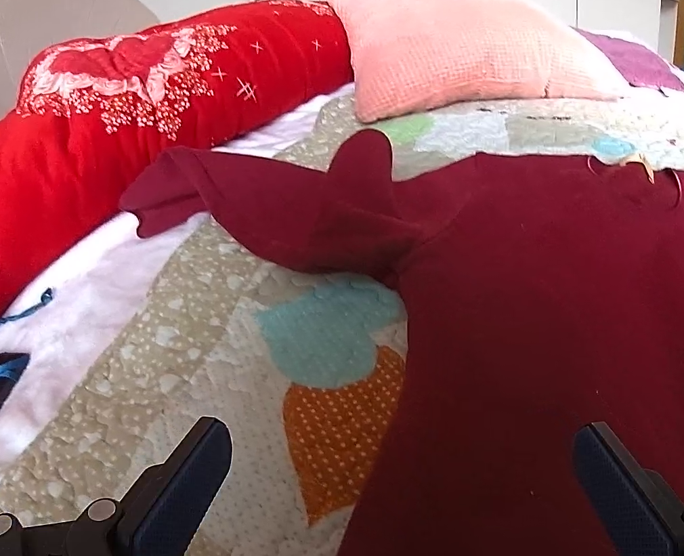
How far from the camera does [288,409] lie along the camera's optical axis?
0.207 m

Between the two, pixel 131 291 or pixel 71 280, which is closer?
pixel 131 291

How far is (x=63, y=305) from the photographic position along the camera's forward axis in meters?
0.348

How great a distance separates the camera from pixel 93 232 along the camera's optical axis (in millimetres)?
421

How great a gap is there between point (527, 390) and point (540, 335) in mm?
35

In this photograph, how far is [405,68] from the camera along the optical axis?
468mm

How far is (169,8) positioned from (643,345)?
2006 mm

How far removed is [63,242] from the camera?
0.387 m

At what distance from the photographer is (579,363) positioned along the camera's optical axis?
177 mm

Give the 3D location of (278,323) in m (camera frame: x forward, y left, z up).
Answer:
(0.262, 0.040, -0.028)

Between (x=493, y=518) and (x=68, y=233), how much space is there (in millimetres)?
463

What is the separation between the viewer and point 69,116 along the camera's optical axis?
14.60 inches

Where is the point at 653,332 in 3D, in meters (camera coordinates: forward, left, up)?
(0.178, -0.167, -0.027)

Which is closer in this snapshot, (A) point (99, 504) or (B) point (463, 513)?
(A) point (99, 504)

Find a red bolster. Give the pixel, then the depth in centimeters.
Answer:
[89, 141], 37.7 centimeters

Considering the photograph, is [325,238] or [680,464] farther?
[325,238]

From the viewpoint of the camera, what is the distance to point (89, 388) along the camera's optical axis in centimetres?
24.9

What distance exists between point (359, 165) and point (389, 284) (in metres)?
0.103

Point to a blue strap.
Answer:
(3,372)
